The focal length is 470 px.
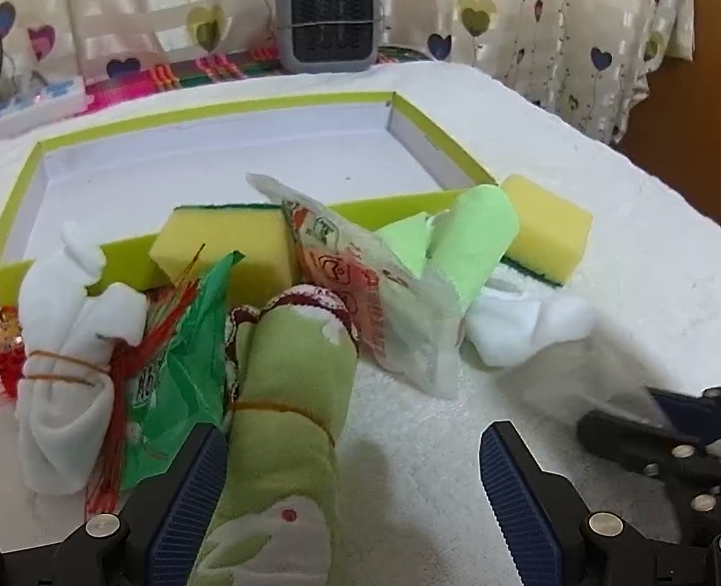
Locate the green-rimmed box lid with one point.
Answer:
(230, 155)

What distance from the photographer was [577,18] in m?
0.776

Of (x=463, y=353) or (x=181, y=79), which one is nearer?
(x=463, y=353)

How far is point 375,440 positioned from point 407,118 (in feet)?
0.817

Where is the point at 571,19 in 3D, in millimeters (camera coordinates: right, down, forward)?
(438, -569, 790)

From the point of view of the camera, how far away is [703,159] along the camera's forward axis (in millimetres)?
815

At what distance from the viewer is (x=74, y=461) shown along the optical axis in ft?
0.439

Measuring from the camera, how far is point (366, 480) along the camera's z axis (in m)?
0.159

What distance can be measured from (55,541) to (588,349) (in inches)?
9.33

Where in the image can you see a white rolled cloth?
[70, 368]

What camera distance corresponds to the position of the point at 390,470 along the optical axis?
6.42 inches

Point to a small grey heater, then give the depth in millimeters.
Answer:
(325, 16), 459 millimeters

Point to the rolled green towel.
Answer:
(283, 462)

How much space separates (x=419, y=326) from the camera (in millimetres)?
167

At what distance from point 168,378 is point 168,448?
2.1 cm

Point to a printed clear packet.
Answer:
(375, 286)

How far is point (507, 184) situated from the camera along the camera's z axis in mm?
256

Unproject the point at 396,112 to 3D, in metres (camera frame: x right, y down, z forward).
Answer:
(0.028, -0.140, 0.348)

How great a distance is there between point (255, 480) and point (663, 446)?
13.7 centimetres

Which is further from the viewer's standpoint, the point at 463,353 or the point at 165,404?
the point at 463,353

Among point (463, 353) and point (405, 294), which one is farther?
point (463, 353)

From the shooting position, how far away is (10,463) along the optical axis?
143 mm

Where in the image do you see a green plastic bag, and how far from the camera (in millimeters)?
(175, 368), 132 millimeters
